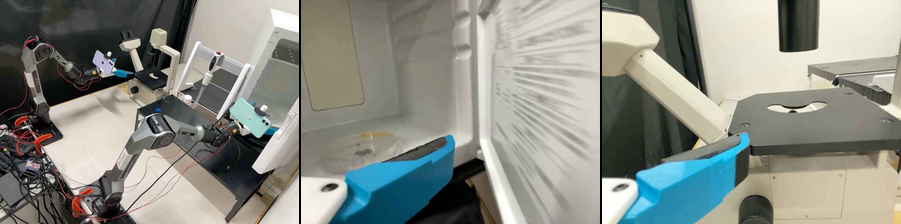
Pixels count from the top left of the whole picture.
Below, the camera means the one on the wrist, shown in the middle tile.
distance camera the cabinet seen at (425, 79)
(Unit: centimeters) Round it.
Approx. 37 centimeters.
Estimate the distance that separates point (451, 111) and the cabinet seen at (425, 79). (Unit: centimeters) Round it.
Approx. 9 centimeters.
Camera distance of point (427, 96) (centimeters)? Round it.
Approx. 38 centimeters.
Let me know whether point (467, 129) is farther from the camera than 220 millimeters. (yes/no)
Yes.
